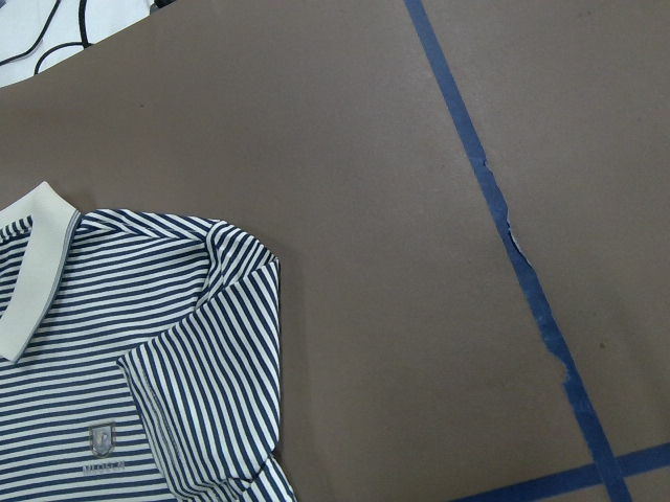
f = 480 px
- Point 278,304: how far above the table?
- 0.000 meters
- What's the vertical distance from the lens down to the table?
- 0.290 meters
